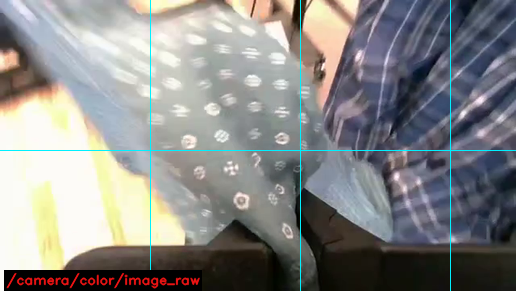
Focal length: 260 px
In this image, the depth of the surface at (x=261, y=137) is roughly 0.08 m.
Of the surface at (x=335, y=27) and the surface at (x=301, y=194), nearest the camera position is the surface at (x=301, y=194).
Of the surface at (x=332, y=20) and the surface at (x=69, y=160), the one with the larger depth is the surface at (x=332, y=20).
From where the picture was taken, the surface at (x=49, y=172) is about 0.41 m away.
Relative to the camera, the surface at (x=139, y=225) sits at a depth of 0.38 m.
